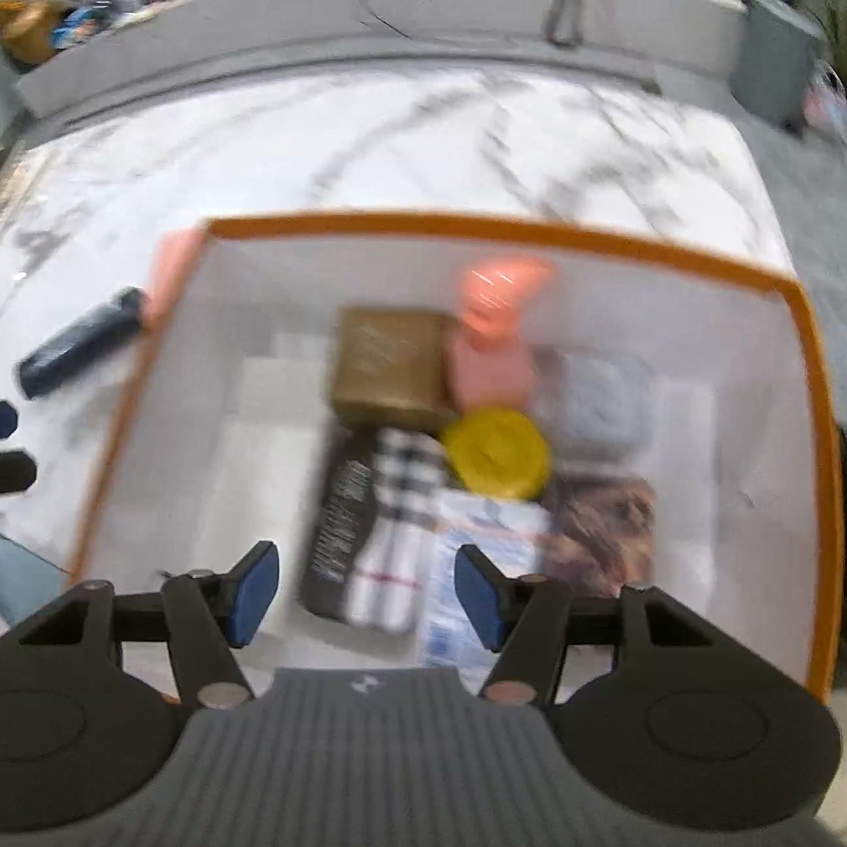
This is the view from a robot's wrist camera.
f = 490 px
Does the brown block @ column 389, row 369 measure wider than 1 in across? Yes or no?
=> Yes
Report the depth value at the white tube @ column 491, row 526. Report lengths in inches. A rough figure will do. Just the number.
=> 9
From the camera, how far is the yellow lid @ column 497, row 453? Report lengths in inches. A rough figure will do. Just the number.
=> 10
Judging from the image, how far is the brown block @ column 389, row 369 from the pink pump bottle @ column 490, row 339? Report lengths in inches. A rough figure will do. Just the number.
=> 2
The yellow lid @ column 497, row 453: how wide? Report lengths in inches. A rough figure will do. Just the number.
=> 2
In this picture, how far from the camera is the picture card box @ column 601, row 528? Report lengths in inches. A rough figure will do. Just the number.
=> 9
